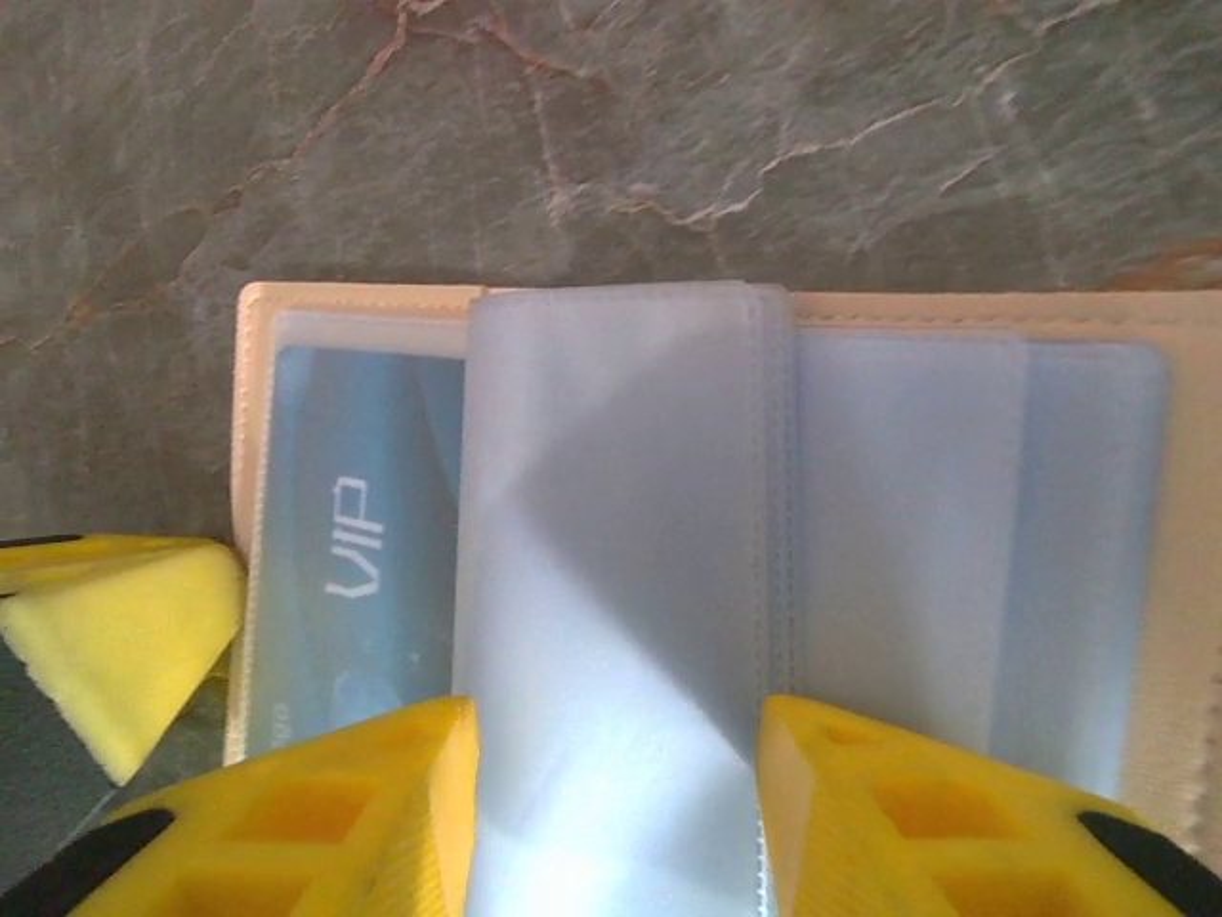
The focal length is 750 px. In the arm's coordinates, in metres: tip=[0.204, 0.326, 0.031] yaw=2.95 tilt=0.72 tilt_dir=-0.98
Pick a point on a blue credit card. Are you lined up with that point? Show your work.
Blue credit card: pixel (350, 619)
Where the gripper would land if lowered vertically: (639, 723)
Gap right in the picture ≈ -0.057 m
Gap up in the picture ≈ 0.007 m
Picture right, in the arm's axes = (cos(yaw), sin(yaw)) = (cos(2.95), sin(2.95)) = (-0.982, 0.190)
Picture up, in the arm's axes = (-sin(yaw), cos(yaw)) = (-0.190, -0.982)
Move = gap right * picture right + gap up * picture up = -0.057 * (-0.982, 0.190) + 0.007 * (-0.190, -0.982) = (0.055, -0.018) m
Goal = tip + move = (0.204, 0.326) + (0.055, -0.018) = (0.259, 0.308) m
Distance to move = sqrt(0.055^2 + (-0.018)^2) = 0.058 m
Lined up (within 0.02 m)? 0.058 >= 0.02, so no
